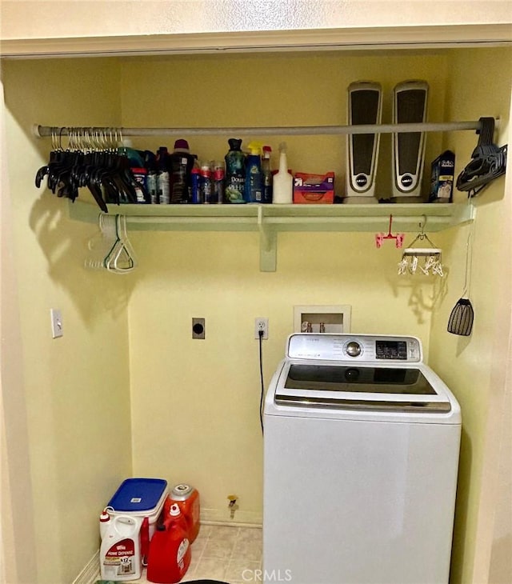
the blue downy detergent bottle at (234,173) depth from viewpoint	227.5 centimeters
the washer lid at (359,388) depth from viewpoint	204.3 centimeters
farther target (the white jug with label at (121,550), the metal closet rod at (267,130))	the white jug with label
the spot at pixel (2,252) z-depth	164.1 centimeters
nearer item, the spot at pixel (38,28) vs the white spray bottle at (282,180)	the spot at pixel (38,28)
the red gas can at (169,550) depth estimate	227.6 centimeters
